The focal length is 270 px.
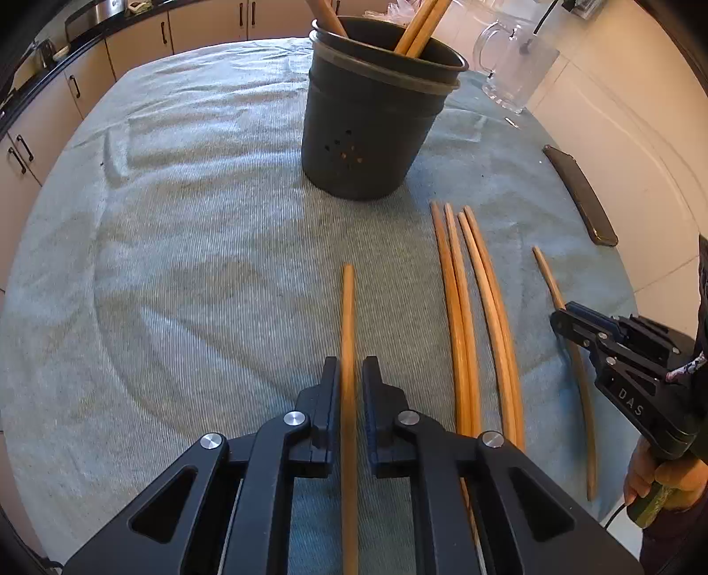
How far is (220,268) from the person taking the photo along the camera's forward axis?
13.4 centimetres

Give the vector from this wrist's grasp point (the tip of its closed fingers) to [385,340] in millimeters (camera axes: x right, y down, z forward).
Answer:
(18, -11, 7)

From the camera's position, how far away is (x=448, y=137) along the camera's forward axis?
0.219 metres

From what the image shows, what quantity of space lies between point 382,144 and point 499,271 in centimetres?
11.6

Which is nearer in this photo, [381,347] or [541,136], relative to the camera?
[381,347]

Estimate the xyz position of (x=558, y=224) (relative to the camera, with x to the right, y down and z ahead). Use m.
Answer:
(0.213, -0.073, 0.214)

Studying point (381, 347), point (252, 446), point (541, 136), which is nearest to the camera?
point (252, 446)

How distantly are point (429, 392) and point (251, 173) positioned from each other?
173 mm

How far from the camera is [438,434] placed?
0.227ft

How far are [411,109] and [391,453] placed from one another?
0.136 m

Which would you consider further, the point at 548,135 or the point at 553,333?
the point at 548,135

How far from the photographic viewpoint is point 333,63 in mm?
85

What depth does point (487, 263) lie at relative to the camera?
0.166m

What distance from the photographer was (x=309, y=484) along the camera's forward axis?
0.343ft

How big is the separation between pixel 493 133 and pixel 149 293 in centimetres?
35.9

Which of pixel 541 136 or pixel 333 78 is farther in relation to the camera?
pixel 541 136

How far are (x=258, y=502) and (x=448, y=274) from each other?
14.8 centimetres

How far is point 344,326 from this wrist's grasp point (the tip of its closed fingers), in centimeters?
2.0

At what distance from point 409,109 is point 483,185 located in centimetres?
13.3

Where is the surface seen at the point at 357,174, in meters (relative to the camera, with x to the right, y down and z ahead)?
(0.003, -0.069, 0.145)

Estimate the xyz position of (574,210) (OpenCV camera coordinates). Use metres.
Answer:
(0.269, -0.102, 0.236)

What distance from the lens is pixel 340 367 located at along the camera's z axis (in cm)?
12.2

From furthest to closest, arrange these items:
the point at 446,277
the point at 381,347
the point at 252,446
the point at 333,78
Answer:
the point at 446,277
the point at 381,347
the point at 333,78
the point at 252,446

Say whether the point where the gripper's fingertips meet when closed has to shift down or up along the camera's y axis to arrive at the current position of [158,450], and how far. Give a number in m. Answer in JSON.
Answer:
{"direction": "down", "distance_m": 0.043}

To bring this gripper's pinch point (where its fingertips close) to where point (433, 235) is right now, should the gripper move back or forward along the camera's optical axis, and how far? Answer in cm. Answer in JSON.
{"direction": "forward", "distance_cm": 3.9}

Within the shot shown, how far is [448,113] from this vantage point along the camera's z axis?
24.0cm

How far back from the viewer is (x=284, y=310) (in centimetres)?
13.4
